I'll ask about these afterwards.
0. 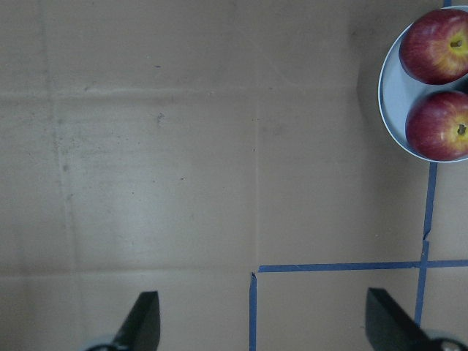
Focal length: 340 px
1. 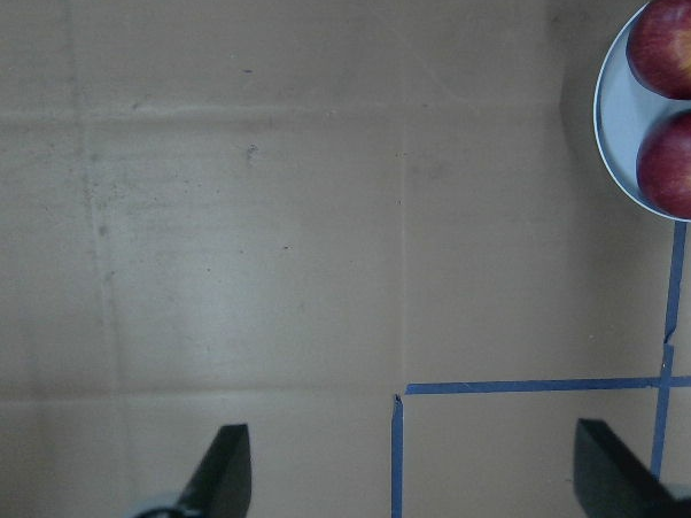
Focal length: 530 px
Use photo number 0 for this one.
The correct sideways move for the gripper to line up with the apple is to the right.
